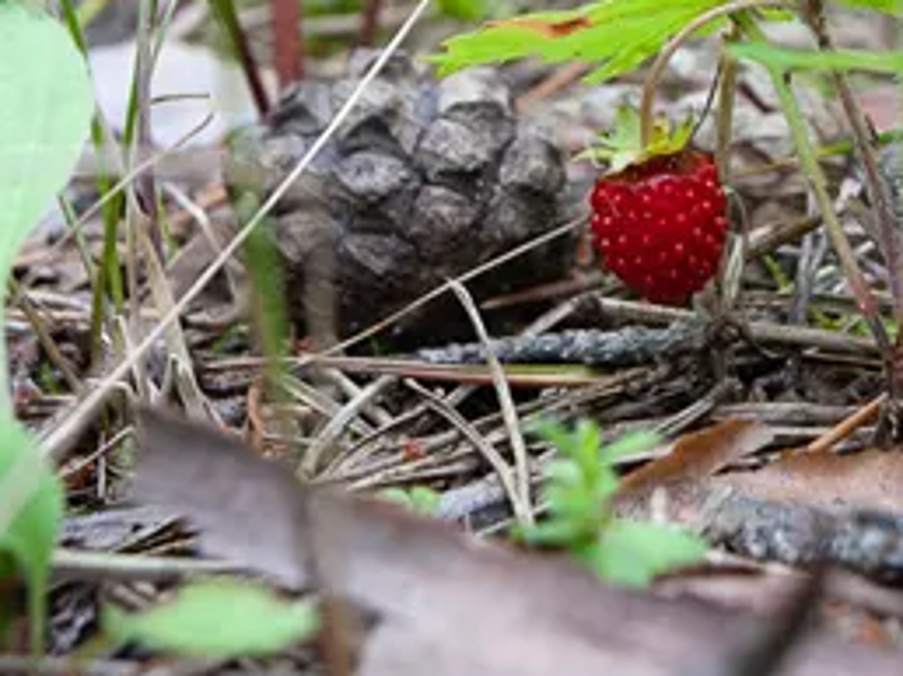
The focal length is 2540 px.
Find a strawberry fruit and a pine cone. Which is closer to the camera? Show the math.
Strawberry fruit: pixel (659, 222), depth ≈ 25.8 cm
Pine cone: pixel (404, 194), depth ≈ 28.5 cm
Depths: 25.8 < 28.5
Closer to the camera: strawberry fruit
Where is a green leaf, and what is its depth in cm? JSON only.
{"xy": [663, 12], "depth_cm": 25.3}
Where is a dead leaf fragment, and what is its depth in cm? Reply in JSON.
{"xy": [551, 632], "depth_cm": 20.7}
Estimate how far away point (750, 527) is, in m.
0.232
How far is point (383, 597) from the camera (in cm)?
21.1
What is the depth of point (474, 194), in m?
0.287
